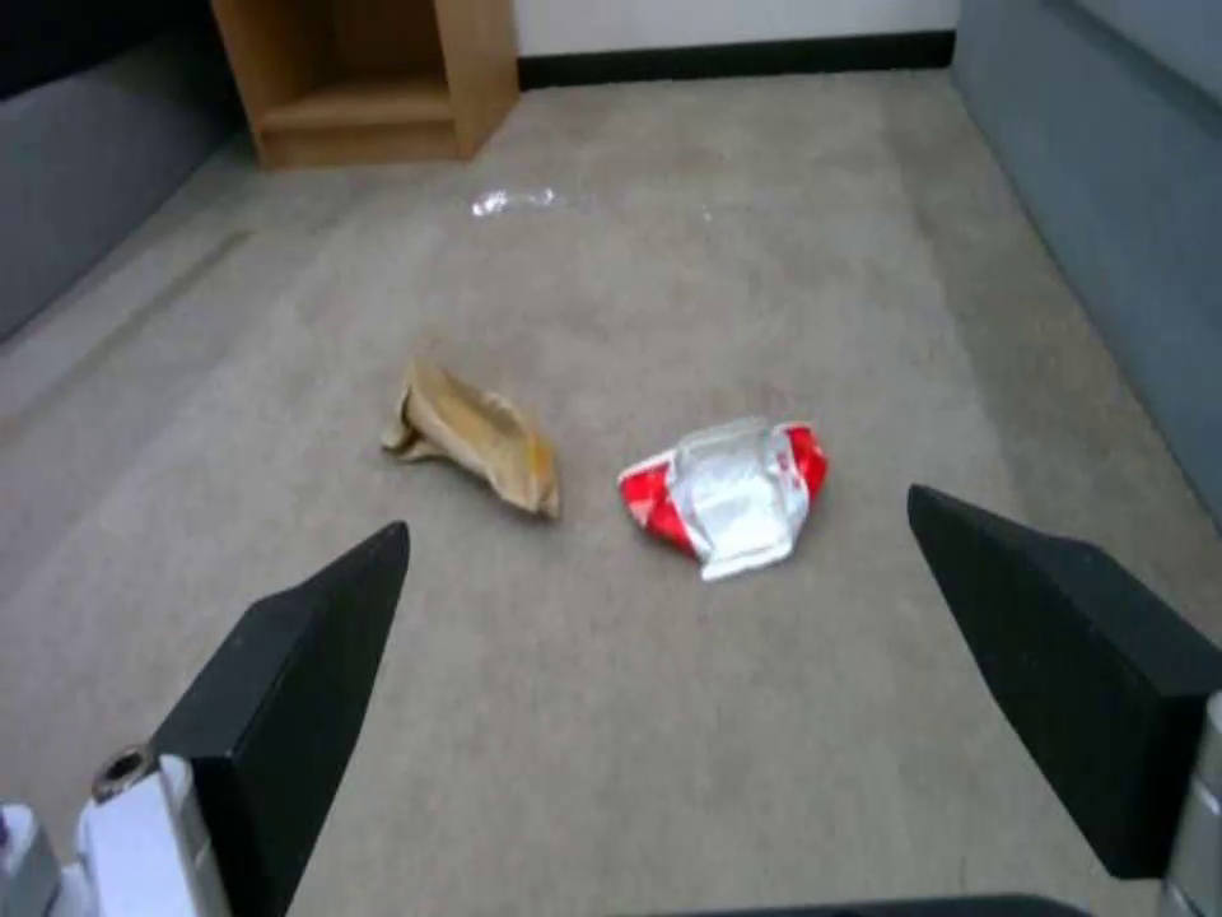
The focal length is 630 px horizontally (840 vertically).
- Give me the longest visible dimension of the red-and-white wrapper at 728,490. Measure in cm. Roughly is fine. Say it as you would aloud.
- fourteen centimetres
- How far back from the lens is the crumpled tan paper wad at 474,433? Measure in cm. Roughly is fine. Say it as you would aloud.
- fifty-one centimetres
- If you measured straight from the red-and-white wrapper at 728,490 to the crumpled tan paper wad at 474,433 with a ruler, what would you get? Measure in cm. Roughly is fine. Say it as you would aloud.
- twenty-one centimetres
